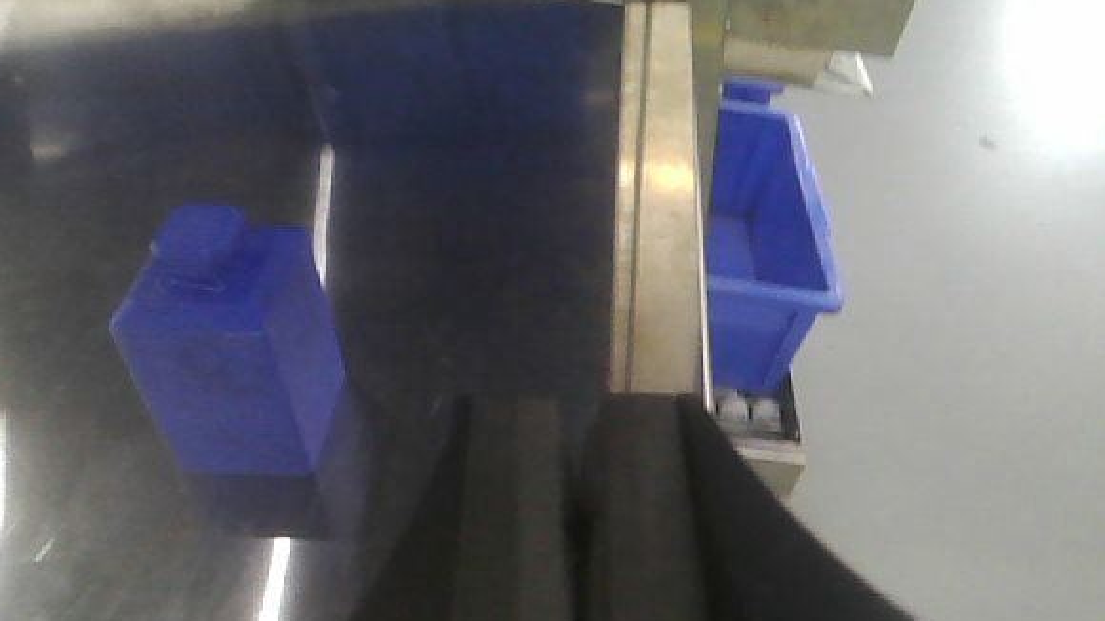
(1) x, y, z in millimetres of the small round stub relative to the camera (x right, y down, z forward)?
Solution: (-108, 11, 266)
